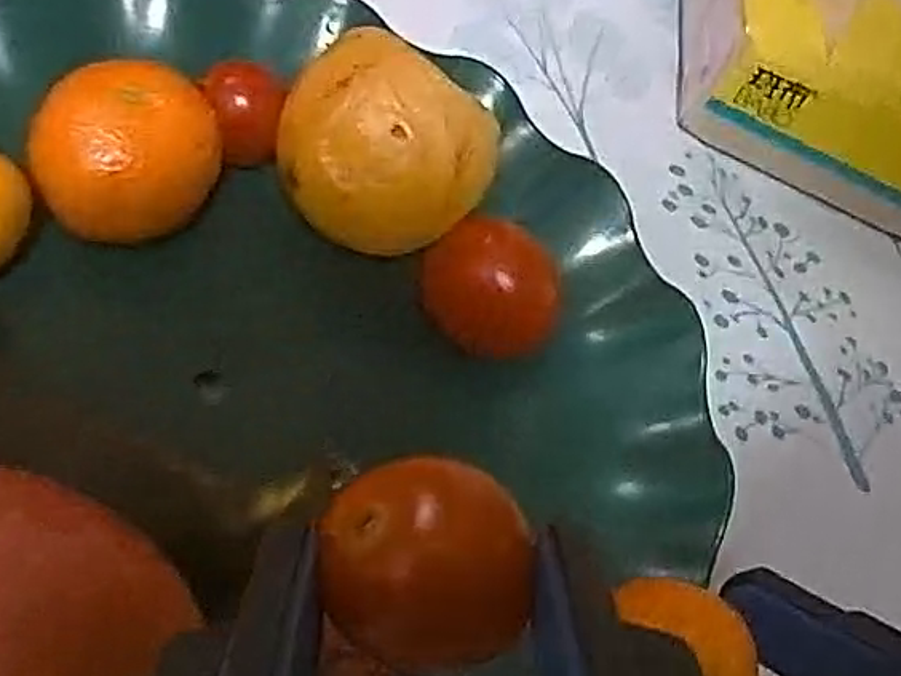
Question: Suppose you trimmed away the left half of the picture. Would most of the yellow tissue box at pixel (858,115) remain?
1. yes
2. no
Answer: 1

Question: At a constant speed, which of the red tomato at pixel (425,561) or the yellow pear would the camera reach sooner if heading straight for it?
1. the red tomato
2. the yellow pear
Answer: 1

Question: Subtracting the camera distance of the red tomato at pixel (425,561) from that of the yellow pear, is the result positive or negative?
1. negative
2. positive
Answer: 2

